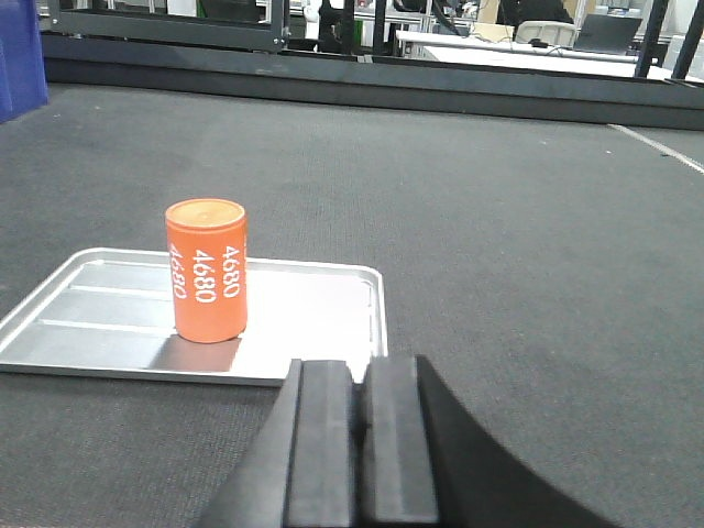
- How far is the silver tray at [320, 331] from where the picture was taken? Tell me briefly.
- 14.2 in from the camera.
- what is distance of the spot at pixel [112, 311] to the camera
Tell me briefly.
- Somewhere near 14.2 in.
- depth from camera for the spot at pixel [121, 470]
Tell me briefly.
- I'd estimate 10.1 in.
